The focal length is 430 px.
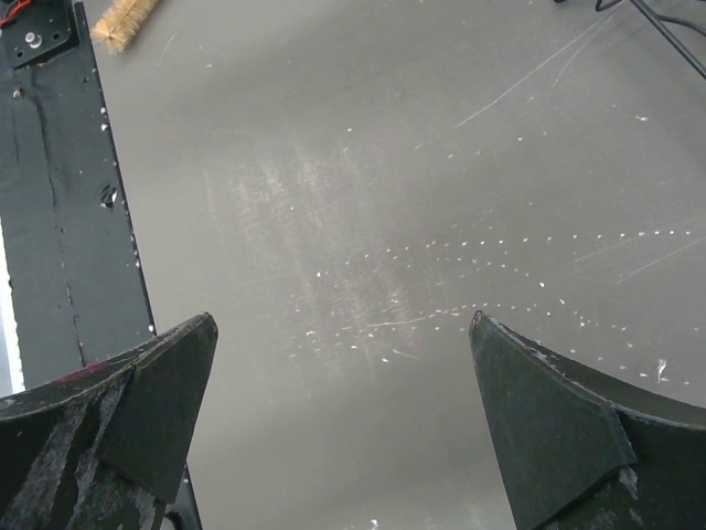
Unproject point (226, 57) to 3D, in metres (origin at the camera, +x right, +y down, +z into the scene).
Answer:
(-0.106, -0.177, 0.361)

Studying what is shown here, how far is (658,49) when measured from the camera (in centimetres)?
28.8

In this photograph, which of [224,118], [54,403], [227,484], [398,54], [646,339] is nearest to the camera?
[54,403]

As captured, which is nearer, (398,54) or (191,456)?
(191,456)

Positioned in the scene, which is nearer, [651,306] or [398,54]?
[651,306]

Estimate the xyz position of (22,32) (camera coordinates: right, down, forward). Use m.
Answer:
(-0.311, -0.222, 0.404)

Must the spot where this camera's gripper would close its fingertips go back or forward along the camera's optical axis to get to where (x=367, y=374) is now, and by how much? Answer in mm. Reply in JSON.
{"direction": "forward", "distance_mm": 138}

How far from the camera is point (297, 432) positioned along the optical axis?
28.9 centimetres

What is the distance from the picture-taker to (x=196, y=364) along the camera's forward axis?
0.133 m

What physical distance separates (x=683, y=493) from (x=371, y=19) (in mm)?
363

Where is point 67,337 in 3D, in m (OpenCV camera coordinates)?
(-0.223, 0.054, 0.334)

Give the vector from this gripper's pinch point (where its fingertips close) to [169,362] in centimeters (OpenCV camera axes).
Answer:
(-4.4, 0.4, -3.7)

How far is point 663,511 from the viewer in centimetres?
6.2

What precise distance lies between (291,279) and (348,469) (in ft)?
0.435

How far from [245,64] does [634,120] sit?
294 millimetres

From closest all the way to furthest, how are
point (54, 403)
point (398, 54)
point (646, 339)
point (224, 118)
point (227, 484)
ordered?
point (54, 403) < point (646, 339) < point (227, 484) < point (398, 54) < point (224, 118)

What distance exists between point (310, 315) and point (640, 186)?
0.762ft

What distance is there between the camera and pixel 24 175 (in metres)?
0.375

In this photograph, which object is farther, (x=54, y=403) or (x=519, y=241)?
(x=519, y=241)

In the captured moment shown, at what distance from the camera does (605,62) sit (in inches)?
11.58

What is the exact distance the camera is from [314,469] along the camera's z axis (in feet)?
0.925

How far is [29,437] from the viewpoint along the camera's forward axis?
0.064 metres

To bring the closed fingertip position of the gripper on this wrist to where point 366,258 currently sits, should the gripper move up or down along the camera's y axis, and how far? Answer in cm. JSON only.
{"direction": "up", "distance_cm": 2.7}

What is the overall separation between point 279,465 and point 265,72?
0.980 ft

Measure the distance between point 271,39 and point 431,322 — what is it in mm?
264

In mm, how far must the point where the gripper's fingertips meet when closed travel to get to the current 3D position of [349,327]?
148

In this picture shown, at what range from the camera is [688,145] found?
0.273m
